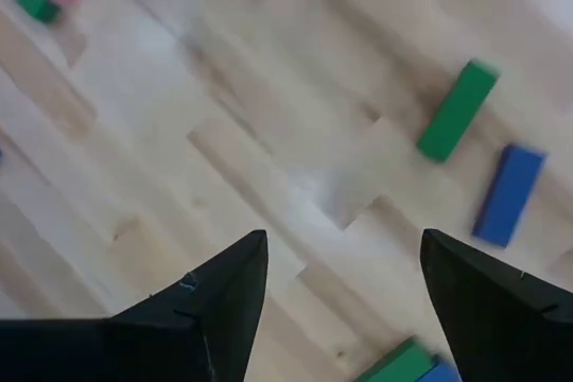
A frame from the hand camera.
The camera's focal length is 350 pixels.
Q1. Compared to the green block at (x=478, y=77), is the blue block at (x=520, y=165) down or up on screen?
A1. down

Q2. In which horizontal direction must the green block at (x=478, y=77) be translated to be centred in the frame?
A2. left

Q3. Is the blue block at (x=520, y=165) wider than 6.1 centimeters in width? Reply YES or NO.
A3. NO

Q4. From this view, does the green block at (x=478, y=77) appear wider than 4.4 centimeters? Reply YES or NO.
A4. NO

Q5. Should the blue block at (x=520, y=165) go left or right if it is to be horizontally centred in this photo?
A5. left

